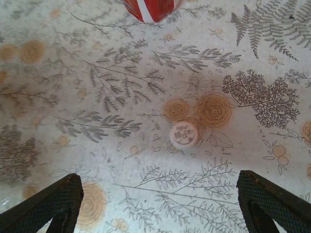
Do you know how wide the cap at (184,135) is? 29 millimetres
What's the length of the vector from the red bottle at (148,8) to the cap at (184,135)? 154 millimetres
